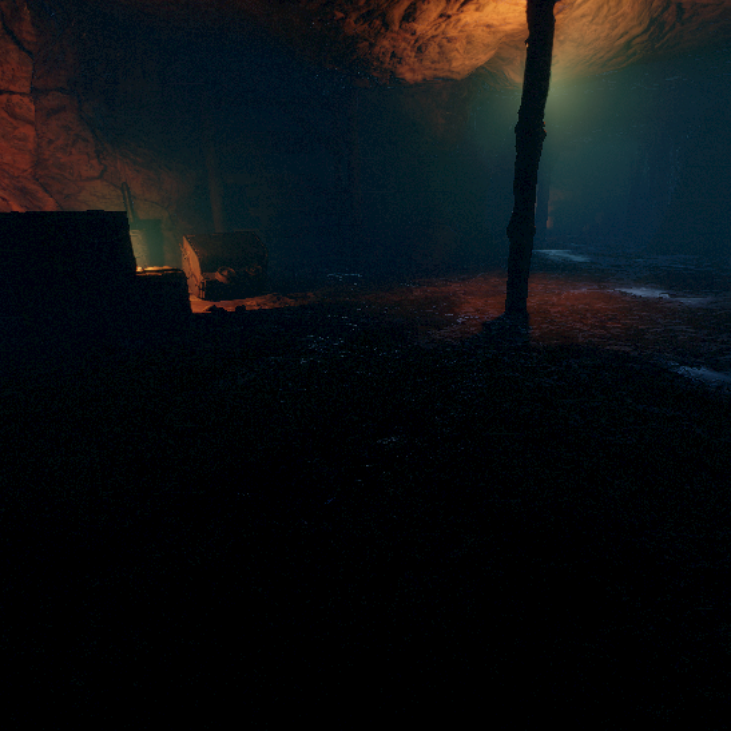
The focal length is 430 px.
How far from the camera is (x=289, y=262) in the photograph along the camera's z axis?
12.5 metres

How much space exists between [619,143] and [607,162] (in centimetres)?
230

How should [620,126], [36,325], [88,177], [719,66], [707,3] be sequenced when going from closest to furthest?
[36,325] → [707,3] → [88,177] → [719,66] → [620,126]

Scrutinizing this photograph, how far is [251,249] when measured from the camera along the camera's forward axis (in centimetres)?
898

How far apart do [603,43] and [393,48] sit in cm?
440

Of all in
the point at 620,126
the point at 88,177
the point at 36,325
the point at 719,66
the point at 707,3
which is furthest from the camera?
the point at 620,126

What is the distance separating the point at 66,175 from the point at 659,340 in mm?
11862

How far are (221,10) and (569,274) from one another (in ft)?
29.9

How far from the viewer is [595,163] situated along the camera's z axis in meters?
22.1

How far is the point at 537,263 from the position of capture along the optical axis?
12.5 metres

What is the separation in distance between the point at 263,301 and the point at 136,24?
6015 mm

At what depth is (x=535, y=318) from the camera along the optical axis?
268 inches

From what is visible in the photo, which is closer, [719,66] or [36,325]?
[36,325]

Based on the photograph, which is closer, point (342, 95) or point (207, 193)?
point (342, 95)

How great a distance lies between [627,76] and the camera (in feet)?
39.0

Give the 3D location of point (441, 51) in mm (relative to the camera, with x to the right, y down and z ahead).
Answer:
(1522, -6230, 8175)

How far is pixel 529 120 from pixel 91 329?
6976 mm

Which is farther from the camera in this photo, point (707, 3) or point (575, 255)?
point (575, 255)

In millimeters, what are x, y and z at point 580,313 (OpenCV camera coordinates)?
(3662, -903, 7015)

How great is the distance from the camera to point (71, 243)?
564 centimetres

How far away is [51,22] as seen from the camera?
749 centimetres

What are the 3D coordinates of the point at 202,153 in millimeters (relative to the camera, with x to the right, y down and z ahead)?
(-4176, -5526, 11145)

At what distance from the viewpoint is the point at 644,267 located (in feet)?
36.1
